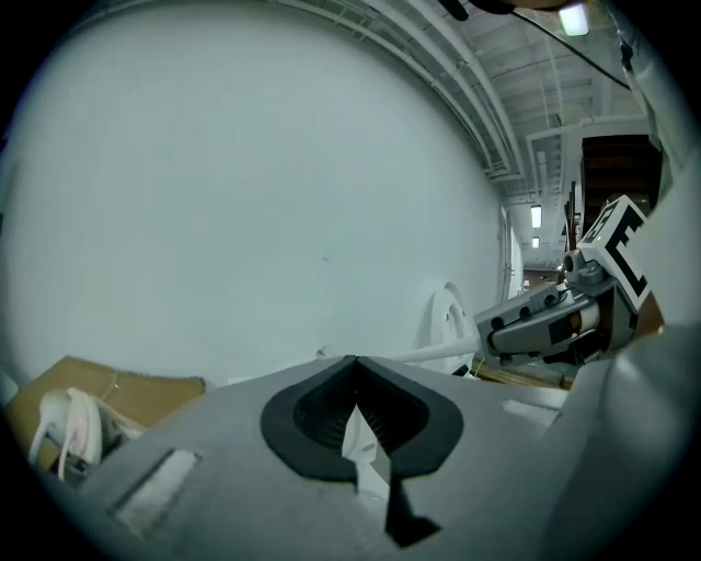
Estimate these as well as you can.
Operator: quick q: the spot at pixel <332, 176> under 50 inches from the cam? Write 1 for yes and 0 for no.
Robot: 1
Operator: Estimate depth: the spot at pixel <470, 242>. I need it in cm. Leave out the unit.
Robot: 118.9
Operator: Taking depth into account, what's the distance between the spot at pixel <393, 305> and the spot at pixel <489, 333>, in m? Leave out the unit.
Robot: 0.592
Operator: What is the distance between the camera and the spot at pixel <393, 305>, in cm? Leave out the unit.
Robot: 71.9
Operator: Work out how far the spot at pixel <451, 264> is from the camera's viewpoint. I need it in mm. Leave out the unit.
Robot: 1004
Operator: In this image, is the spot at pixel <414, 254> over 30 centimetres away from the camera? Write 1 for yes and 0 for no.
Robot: 1
